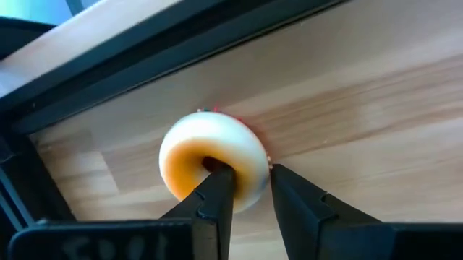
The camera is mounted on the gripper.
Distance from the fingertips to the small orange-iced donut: 1.8 cm.
